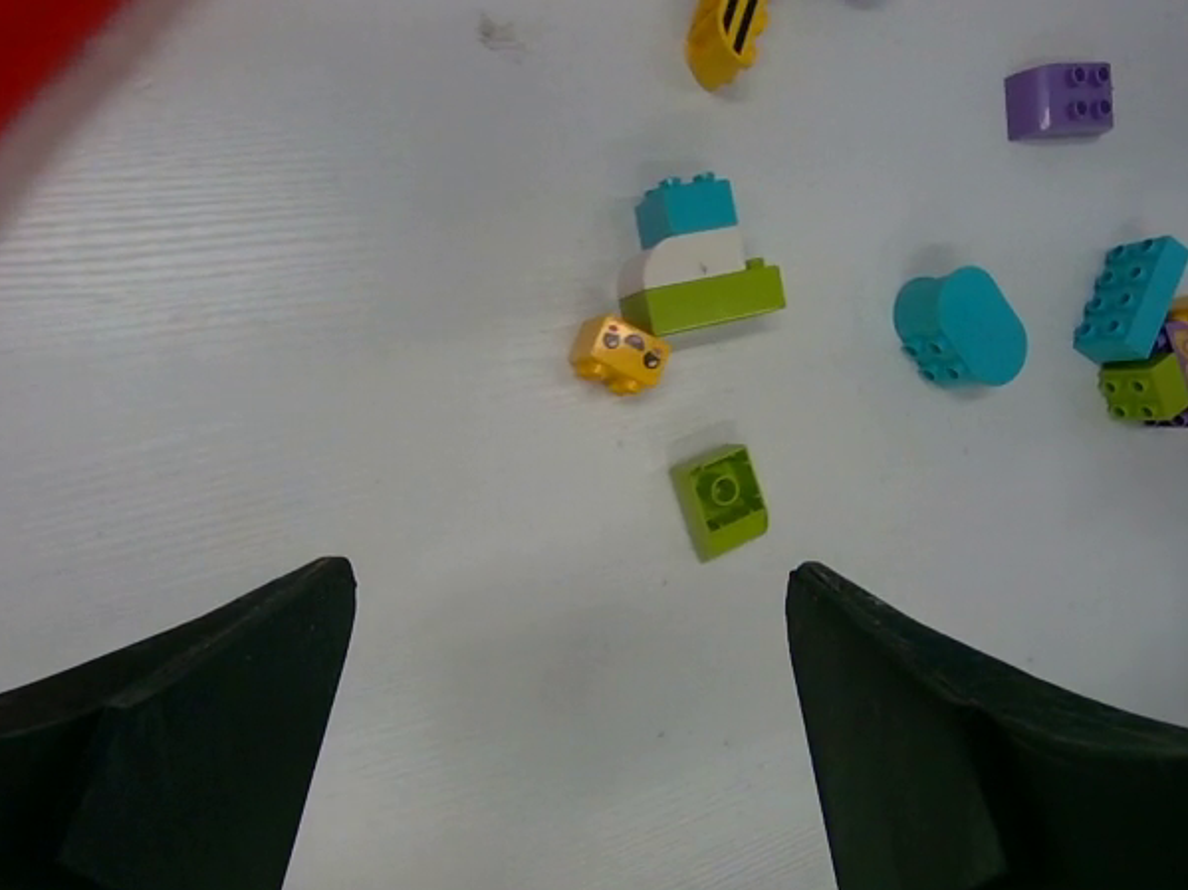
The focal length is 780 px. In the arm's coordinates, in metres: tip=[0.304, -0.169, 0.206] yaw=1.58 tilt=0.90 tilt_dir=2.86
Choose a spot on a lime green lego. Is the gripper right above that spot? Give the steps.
Lime green lego: at (716, 486)
Where the gripper would land: (429, 514)
Error right in the picture: about 0.126 m
Error up in the picture: about 0.012 m
Picture right, in the arm's axes = (cos(yaw), sin(yaw)) = (cos(1.58), sin(1.58)) = (-0.009, 1.000)
Picture up, in the arm's axes = (-sin(yaw), cos(yaw)) = (-1.000, -0.009)
Move = error right * picture right + error up * picture up = 0.126 * (-0.009, 1.000) + 0.012 * (-1.000, -0.009) = (-0.013, 0.126) m
Goal = tip + move = (0.304, -0.169) + (-0.013, 0.126) = (0.291, -0.043) m
Length of the move = sqrt((-0.013)^2 + 0.126^2) = 0.127 m
Lined up (within 0.02 m)? 0.127 >= 0.02, so no
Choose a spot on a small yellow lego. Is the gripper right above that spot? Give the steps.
Small yellow lego: at (611, 351)
Where the gripper would land: (429, 514)
Error right in the picture: about 0.068 m
Error up in the picture: about 0.066 m
Picture right, in the arm's axes = (cos(yaw), sin(yaw)) = (cos(1.58), sin(1.58)) = (-0.009, 1.000)
Picture up, in the arm's axes = (-sin(yaw), cos(yaw)) = (-1.000, -0.009)
Move = error right * picture right + error up * picture up = 0.068 * (-0.009, 1.000) + 0.066 * (-1.000, -0.009) = (-0.067, 0.067) m
Goal = tip + move = (0.304, -0.169) + (-0.067, 0.067) = (0.237, -0.102) m
Length of the move = sqrt((-0.067)^2 + 0.067^2) = 0.095 m
Lined up (within 0.02 m)? 0.095 >= 0.02, so no
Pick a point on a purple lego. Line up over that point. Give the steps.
Purple lego: at (1062, 100)
Where the gripper would land: (429, 514)
Error right in the picture: about 0.310 m
Error up in the picture: about 0.206 m
Picture right, in the arm's axes = (cos(yaw), sin(yaw)) = (cos(1.58), sin(1.58)) = (-0.009, 1.000)
Picture up, in the arm's axes = (-sin(yaw), cos(yaw)) = (-1.000, -0.009)
Move = error right * picture right + error up * picture up = 0.310 * (-0.009, 1.000) + 0.206 * (-1.000, -0.009) = (-0.209, 0.308) m
Goal = tip + move = (0.304, -0.169) + (-0.209, 0.308) = (0.095, 0.139) m
Length of the move = sqrt((-0.209)^2 + 0.308^2) = 0.372 m
Lined up before moving (within 0.02 m)? 0.372 >= 0.02, so no
